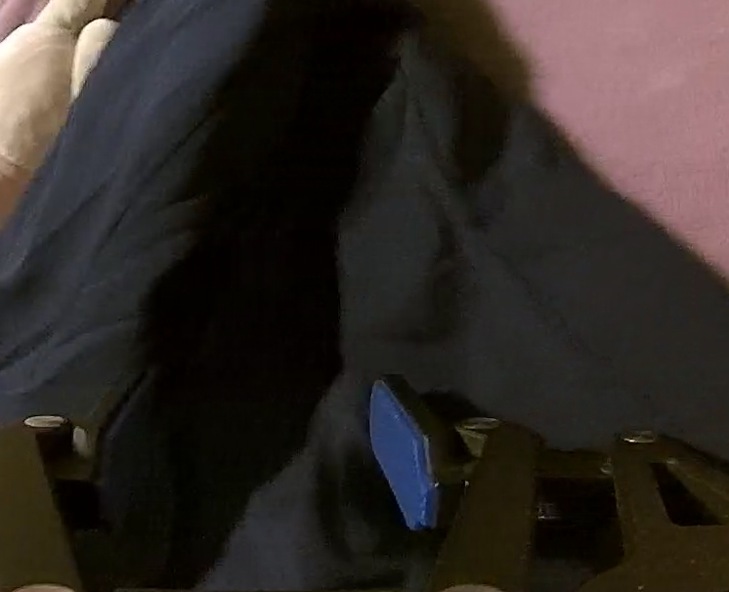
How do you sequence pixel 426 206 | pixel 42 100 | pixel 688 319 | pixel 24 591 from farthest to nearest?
pixel 42 100 → pixel 426 206 → pixel 688 319 → pixel 24 591

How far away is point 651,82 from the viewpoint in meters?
0.151

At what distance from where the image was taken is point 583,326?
0.129m

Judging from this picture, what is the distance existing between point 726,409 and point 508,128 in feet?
0.275

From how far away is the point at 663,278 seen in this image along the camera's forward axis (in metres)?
0.124

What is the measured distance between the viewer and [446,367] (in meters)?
0.146

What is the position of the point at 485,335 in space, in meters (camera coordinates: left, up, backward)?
(-0.024, -0.008, -0.143)

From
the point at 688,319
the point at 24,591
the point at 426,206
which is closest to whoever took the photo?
the point at 24,591

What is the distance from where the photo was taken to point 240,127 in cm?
17.0

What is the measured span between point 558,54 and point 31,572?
6.61 inches

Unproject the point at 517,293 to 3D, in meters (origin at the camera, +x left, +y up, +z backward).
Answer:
(-0.030, 0.000, -0.141)

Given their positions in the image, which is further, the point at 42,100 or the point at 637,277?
the point at 42,100

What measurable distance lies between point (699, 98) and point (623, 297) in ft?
0.163

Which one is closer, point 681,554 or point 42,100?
point 681,554

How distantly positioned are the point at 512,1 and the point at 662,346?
0.124 meters

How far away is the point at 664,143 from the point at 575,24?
5.0cm

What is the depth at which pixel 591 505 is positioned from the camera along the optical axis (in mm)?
85

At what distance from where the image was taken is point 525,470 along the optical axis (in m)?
0.085

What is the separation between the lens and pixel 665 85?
0.486 feet

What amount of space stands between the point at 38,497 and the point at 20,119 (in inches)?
25.47

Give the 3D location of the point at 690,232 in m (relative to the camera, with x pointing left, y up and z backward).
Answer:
(-0.064, 0.011, -0.133)

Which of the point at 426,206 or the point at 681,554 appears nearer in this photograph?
the point at 681,554

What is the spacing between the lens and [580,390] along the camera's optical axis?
125 millimetres
